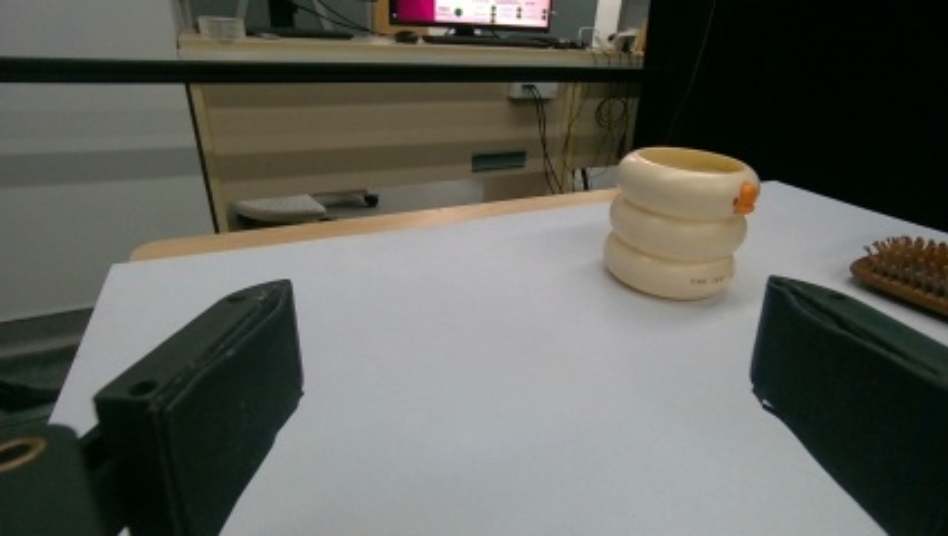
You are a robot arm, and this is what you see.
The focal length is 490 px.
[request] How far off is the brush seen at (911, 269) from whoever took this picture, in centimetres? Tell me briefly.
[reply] In this image, the depth of the brush seen at (911, 269) is roughly 38.0 centimetres.
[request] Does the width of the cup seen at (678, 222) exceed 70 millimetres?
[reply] yes
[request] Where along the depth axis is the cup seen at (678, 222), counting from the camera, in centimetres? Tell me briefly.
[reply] The distance between the lens and the cup seen at (678, 222) is 34.4 centimetres.
